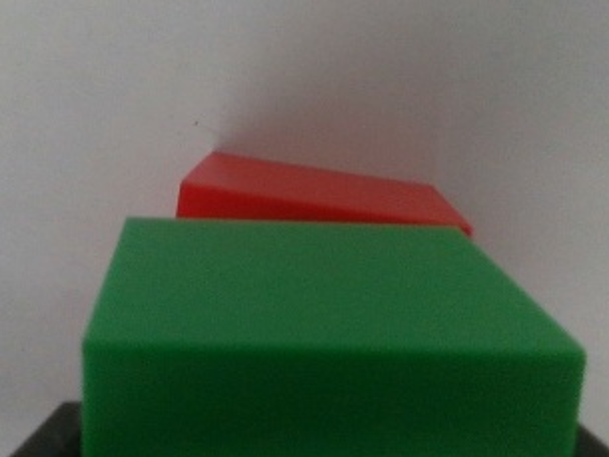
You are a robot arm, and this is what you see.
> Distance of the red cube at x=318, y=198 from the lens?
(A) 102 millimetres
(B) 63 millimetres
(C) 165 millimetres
(C)
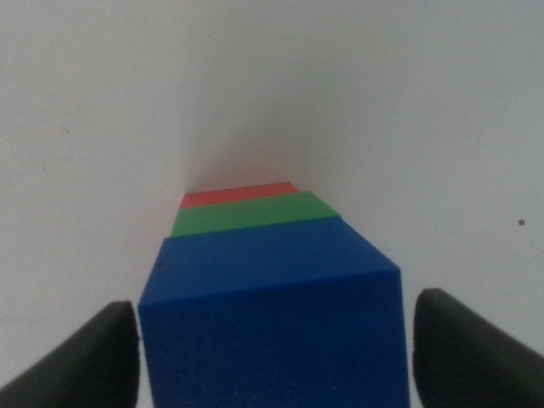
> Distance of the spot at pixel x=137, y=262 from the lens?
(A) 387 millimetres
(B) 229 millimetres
(B)
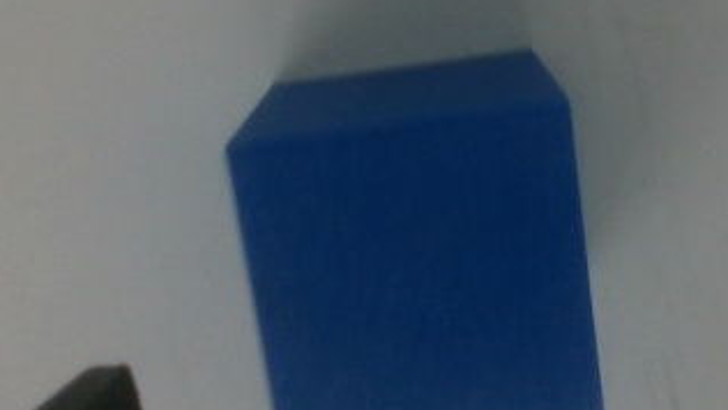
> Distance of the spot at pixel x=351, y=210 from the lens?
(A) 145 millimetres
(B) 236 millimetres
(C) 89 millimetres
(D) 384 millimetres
(A)
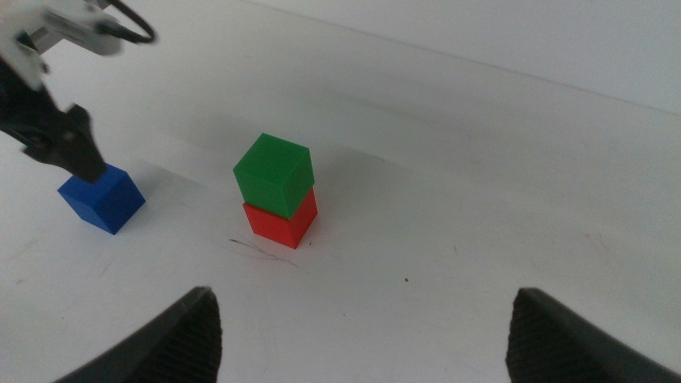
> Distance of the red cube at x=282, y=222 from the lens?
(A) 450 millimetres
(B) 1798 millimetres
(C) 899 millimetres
(A)
